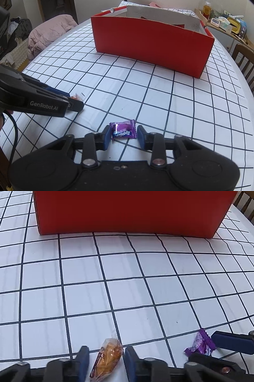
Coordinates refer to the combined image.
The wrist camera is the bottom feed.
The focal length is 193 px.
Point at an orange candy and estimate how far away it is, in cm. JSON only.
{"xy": [107, 359], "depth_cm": 15.0}
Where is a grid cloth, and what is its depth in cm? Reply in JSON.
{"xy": [31, 287], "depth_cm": 20.0}
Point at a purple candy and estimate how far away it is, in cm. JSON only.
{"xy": [201, 343], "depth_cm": 18.2}
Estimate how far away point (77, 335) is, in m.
0.179
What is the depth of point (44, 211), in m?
0.210
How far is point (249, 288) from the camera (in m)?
0.244
